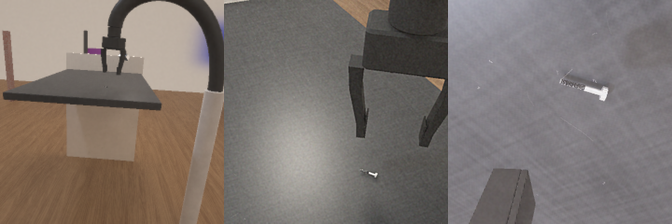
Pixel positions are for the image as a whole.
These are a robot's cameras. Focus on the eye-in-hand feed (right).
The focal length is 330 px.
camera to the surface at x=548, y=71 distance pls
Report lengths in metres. approximately 0.171 m
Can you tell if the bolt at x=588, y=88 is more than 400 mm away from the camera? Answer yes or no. no
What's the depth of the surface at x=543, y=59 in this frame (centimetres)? approximately 16.6 cm
